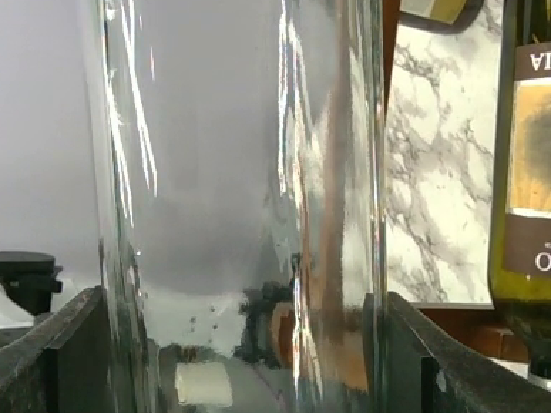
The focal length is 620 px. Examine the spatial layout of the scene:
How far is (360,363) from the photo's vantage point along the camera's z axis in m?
0.123

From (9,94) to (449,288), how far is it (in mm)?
546

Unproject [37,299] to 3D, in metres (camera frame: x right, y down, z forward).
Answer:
(-0.227, 0.089, 0.584)

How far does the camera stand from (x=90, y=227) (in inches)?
34.71

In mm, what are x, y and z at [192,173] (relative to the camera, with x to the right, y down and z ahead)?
(-16, -6, 117)

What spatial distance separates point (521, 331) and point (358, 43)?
218mm

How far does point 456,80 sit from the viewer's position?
1.975ft

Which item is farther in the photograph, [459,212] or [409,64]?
[409,64]

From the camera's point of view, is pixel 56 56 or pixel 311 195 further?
pixel 56 56

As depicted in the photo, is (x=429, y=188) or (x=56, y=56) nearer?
(x=429, y=188)

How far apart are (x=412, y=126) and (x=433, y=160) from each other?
0.056 m

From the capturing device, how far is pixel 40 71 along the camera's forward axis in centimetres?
72.8

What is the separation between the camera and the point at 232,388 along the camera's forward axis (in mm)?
118

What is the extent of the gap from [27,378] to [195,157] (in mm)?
49

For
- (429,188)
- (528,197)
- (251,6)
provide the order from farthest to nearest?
(429,188) > (528,197) > (251,6)

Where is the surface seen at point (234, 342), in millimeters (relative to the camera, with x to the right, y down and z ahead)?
(-8, 26, 118)

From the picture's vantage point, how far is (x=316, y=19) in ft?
0.373

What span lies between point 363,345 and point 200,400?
0.034 m

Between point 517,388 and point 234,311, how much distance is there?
54 millimetres

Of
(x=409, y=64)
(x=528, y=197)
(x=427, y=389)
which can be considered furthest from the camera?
(x=409, y=64)

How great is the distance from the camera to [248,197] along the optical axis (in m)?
0.117

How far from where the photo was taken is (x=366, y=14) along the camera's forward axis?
4.66 inches

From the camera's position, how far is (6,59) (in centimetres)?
70.8
